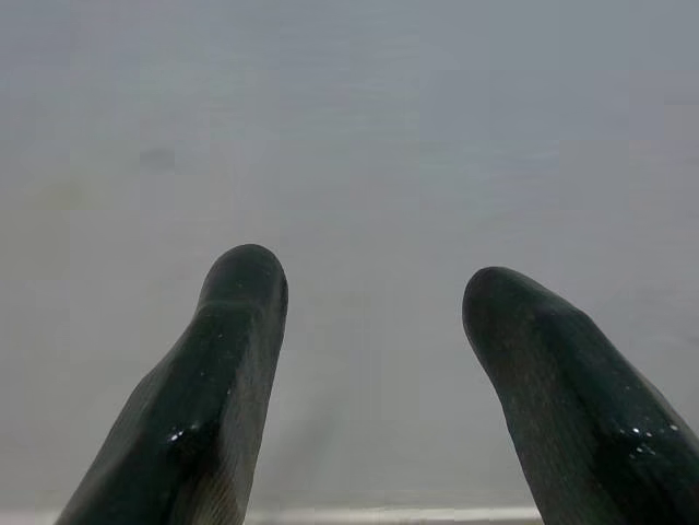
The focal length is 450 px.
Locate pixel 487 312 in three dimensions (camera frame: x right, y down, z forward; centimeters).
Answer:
(2.8, 1.1, 9.3)

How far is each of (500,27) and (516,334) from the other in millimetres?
221

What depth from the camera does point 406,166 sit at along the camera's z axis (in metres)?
0.295

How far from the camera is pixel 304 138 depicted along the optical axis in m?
0.277

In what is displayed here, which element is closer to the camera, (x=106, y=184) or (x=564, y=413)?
(x=564, y=413)

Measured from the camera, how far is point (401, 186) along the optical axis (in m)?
0.304

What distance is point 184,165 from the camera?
284 mm

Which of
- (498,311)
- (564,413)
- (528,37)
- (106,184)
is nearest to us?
(564,413)

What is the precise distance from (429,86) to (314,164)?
0.086 metres

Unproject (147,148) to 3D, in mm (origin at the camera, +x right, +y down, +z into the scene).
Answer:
(-126, -70, 275)

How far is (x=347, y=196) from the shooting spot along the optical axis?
0.306m

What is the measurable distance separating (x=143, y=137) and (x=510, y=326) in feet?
0.851

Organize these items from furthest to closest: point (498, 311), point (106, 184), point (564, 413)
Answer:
point (106, 184), point (498, 311), point (564, 413)

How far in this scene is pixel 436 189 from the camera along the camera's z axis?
30.8 centimetres

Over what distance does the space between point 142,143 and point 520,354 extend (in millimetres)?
266

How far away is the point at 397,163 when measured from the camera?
293 millimetres

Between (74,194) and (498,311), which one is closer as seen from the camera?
(498,311)

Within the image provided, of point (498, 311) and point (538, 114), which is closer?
point (498, 311)

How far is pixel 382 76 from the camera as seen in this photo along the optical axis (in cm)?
25.5

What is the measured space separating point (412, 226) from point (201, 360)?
0.904 ft

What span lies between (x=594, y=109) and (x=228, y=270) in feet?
0.910

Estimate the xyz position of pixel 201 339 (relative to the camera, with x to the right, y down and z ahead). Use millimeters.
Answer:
(-22, 11, 64)

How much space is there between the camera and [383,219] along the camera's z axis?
32.0cm
